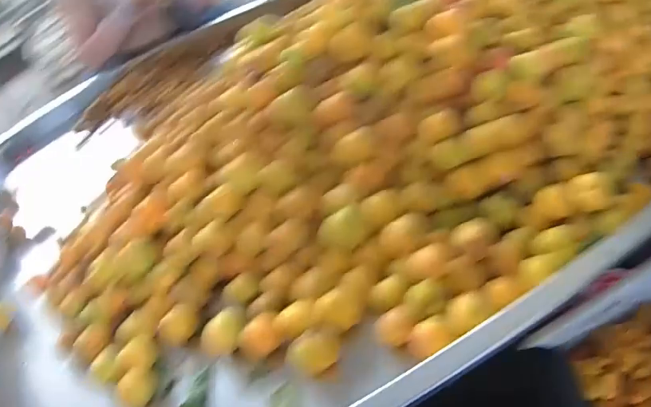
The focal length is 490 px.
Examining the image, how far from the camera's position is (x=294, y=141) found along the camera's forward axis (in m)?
0.618

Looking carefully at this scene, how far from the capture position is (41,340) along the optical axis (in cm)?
56.0

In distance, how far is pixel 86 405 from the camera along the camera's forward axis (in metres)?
0.492

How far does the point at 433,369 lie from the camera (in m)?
0.411

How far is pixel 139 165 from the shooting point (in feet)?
2.251

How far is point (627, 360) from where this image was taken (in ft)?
2.020

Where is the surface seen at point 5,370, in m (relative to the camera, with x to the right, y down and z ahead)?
(-0.461, 0.212, 0.558)

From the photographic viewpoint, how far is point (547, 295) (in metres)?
0.426

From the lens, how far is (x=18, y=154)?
1.014 meters

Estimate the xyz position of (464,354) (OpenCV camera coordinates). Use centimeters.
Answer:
(12.5, 13.3, 41.2)

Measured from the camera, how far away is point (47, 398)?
0.509 metres
